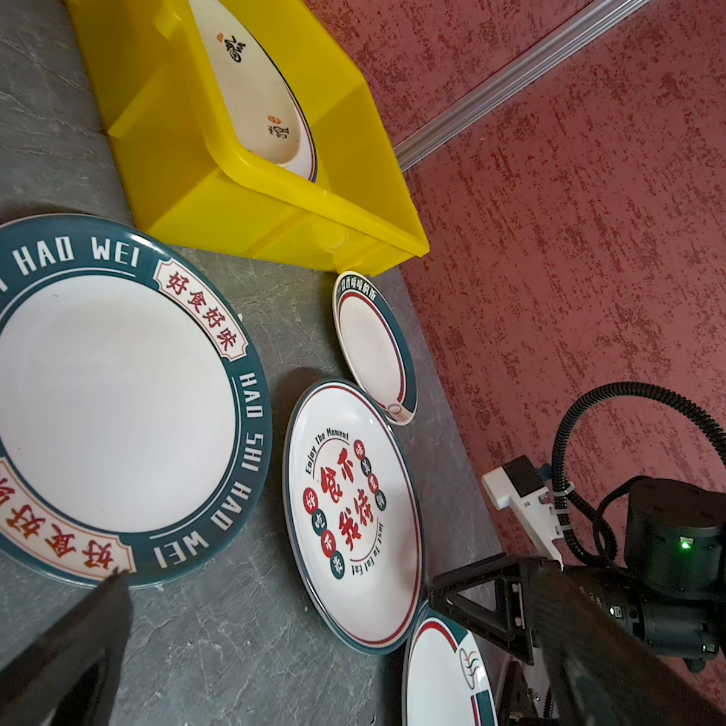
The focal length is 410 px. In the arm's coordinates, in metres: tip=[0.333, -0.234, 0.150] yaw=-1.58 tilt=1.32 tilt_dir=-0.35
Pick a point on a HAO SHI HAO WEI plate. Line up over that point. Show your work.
HAO SHI HAO WEI plate: pixel (92, 414)
Spot straight below the gripper: (47, 643)
Offset right in the image ≈ -0.019 m (measured in the arm's xy plane; from this camera angle, the point appears right of the landing spot)
Offset up in the image ≈ 0.087 m
Image right, in the arm's axes = (cos(yaw), sin(yaw)) = (cos(-1.58), sin(-1.58)) = (-0.009, -1.000)
Image up, in the arm's axes = (-sin(yaw), cos(yaw)) = (1.000, -0.009)
Move = offset right * image right + offset up * image up = -0.019 * (-0.009, -1.000) + 0.087 * (1.000, -0.009) = (0.087, 0.018) m
New position = tip + move = (0.333, -0.234) + (0.087, 0.018) = (0.420, -0.216) m
Distance to move = sqrt(0.087^2 + 0.018^2) = 0.089 m
Lined up already (within 0.02 m)? 0.089 >= 0.02, so no
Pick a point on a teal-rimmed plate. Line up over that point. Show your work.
Teal-rimmed plate: pixel (374, 346)
Spot straight below the gripper: (47, 643)
Offset right in the image ≈ 0.254 m
Offset up in the image ≈ 0.313 m
Image right, in the arm's axes = (cos(yaw), sin(yaw)) = (cos(-1.58), sin(-1.58)) = (-0.009, -1.000)
Image up, in the arm's axes = (-sin(yaw), cos(yaw)) = (1.000, -0.009)
Move = offset right * image right + offset up * image up = 0.254 * (-0.009, -1.000) + 0.313 * (1.000, -0.009) = (0.311, -0.257) m
New position = tip + move = (0.333, -0.234) + (0.311, -0.257) = (0.644, -0.491) m
Distance to move = sqrt(0.311^2 + (-0.257)^2) = 0.403 m
Lined up already (within 0.02 m)? 0.403 >= 0.02, so no
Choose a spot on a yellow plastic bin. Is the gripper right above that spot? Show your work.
Yellow plastic bin: pixel (209, 198)
Spot straight below the gripper: (47, 643)
Offset right in the image ≈ -0.023 m (measured in the arm's xy plane; from this camera angle, the point appears right of the landing spot)
Offset up in the image ≈ 0.207 m
Image right, in the arm's axes = (cos(yaw), sin(yaw)) = (cos(-1.58), sin(-1.58)) = (-0.009, -1.000)
Image up, in the arm's axes = (-sin(yaw), cos(yaw)) = (1.000, -0.009)
Move = offset right * image right + offset up * image up = -0.023 * (-0.009, -1.000) + 0.207 * (1.000, -0.009) = (0.207, 0.021) m
New position = tip + move = (0.333, -0.234) + (0.207, 0.021) = (0.540, -0.213) m
Distance to move = sqrt(0.207^2 + 0.021^2) = 0.208 m
Lined up (within 0.02 m)? 0.208 >= 0.02, so no
